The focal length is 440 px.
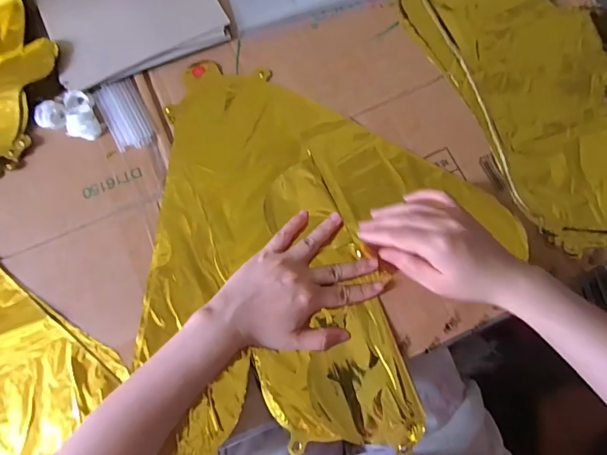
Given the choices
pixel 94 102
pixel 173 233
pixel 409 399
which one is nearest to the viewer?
pixel 409 399

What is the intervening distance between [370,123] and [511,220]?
174mm

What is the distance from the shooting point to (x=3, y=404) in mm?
414

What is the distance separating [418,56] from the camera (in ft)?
1.602

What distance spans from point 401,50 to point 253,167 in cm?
21.4

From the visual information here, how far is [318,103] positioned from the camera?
0.481 meters

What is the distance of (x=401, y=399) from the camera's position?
0.398 metres

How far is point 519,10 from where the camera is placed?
1.625 feet

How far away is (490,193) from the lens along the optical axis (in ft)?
1.459

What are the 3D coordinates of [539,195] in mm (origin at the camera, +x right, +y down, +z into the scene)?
(236, -32, 437)

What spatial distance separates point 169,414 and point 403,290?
23.2 cm

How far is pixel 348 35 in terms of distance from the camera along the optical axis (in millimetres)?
507

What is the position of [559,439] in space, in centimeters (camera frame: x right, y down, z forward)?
(41.0, 33.9, 70.7)

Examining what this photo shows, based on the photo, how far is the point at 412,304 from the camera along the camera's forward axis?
1.399 feet

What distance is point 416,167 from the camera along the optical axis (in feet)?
1.488

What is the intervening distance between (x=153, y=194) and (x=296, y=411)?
25.8 cm

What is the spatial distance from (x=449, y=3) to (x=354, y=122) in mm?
193

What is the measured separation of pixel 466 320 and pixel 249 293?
0.205m

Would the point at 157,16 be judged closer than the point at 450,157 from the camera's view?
No

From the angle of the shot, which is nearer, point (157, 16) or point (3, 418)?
point (3, 418)

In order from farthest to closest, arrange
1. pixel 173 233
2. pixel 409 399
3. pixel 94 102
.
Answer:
1. pixel 94 102
2. pixel 173 233
3. pixel 409 399

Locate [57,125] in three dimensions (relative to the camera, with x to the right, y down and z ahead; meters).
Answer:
(-0.271, -0.114, 0.493)
